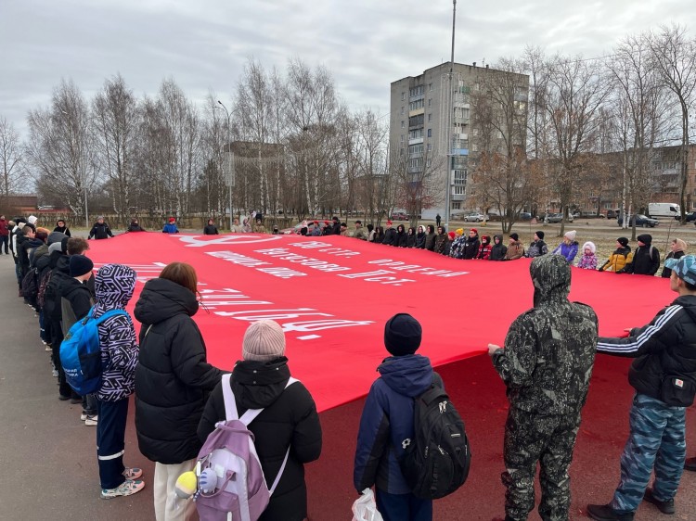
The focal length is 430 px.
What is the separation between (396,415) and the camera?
2092 millimetres

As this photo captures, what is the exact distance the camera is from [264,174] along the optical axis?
1388 inches

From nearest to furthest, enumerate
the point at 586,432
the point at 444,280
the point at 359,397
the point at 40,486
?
the point at 359,397 → the point at 40,486 → the point at 586,432 → the point at 444,280

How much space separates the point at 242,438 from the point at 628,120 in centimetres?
2646

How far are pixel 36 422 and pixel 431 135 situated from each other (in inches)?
2642

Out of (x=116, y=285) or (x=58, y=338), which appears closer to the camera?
(x=116, y=285)

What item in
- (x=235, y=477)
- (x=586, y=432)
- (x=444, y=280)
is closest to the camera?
(x=235, y=477)

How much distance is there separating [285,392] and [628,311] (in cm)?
457

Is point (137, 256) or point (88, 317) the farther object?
point (137, 256)

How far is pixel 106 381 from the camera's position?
307 centimetres

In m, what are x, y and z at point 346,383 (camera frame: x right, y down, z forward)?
(-0.01, 0.83, 2.90)

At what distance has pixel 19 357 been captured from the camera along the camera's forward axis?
671 cm

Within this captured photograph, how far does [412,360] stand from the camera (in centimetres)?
211

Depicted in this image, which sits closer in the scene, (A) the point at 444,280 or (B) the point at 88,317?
(B) the point at 88,317

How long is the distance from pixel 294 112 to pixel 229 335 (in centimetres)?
3163

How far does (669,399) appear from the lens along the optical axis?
9.58ft

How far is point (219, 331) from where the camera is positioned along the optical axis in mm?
4238

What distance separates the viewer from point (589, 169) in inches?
1026

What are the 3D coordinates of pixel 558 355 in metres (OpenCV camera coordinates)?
(1.21, 0.55, 2.48)

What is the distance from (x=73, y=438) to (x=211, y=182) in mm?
38804

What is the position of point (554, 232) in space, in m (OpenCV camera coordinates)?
(14.58, -2.00, 30.44)

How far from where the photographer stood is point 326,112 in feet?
108

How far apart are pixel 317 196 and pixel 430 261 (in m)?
22.1
